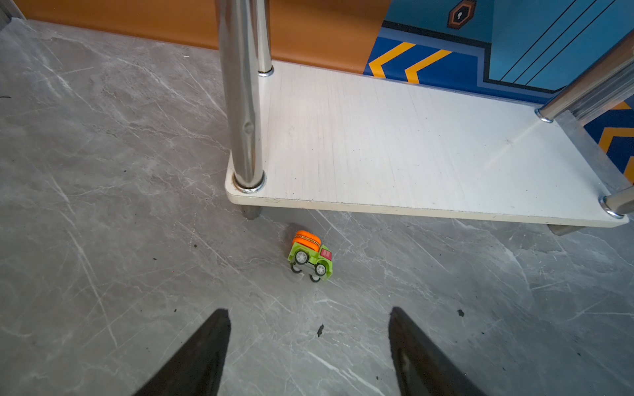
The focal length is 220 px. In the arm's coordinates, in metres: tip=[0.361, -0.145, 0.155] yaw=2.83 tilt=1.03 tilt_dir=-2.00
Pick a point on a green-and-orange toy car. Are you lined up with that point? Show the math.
Green-and-orange toy car: at (309, 253)
Where the gripper would land if lowered straight down: (276, 332)
Gap right in the picture ≈ 0.025 m
Gap up in the picture ≈ 0.065 m
Picture right, in the arm's axes = (cos(yaw), sin(yaw)) = (cos(2.83), sin(2.83)) = (-0.952, 0.307)
Picture up, in the arm's axes = (-sin(yaw), cos(yaw)) = (-0.307, -0.952)
Move = gap right × picture right + gap up × picture up = 0.025 × (-0.952, 0.307) + 0.065 × (-0.307, -0.952) = (-0.044, -0.054) m
Goal = tip + move = (0.361, -0.145) + (-0.044, -0.054) = (0.317, -0.199) m
Distance to move = √((-0.044)² + (-0.054)²) = 0.070 m
Lined up (within 0.02 m)? 0.070 ≥ 0.02, so no
